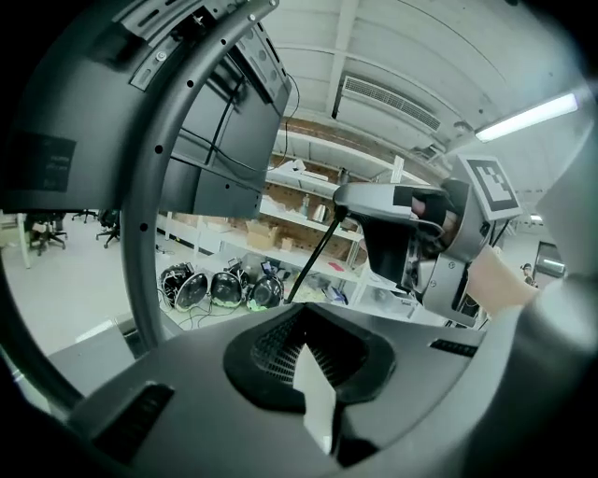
**Question:** Quick one: depth of the spot at pixel <360, 137> in cm?
**Answer:** The spot at pixel <360, 137> sits about 191 centimeters away.

**Question:** What's the z-distance of the spot at pixel <413, 308> from the camera in cm?
**Answer:** Close to 154 centimeters.

**Question:** How far does the spot at pixel <406, 248> lie from the point of view of this shot in cm?
**Answer:** That's 13 centimeters.

**Question:** Which sits closer to the camera, the spot at pixel <285, 263> or the spot at pixel <286, 242>, in this frame?
**Answer:** Pretty sure it's the spot at pixel <286, 242>.

**Question:** If I'm looking through this camera, how far away is the spot at pixel <275, 183> in cm?
**Answer:** The spot at pixel <275, 183> sits about 202 centimeters away.

**Question:** What's the camera depth reading for the spot at pixel <298, 251> in cm?
**Answer:** Estimated at 189 centimeters.

**Question:** Could you tell me how far apart the spot at pixel <360, 137> and the spot at pixel <413, 308> really are in cm?
**Answer:** roughly 268 centimeters

**Question:** How far are the spot at pixel <285, 263> and the spot at pixel <275, 183> from each other in cm?
**Answer:** Close to 122 centimeters.

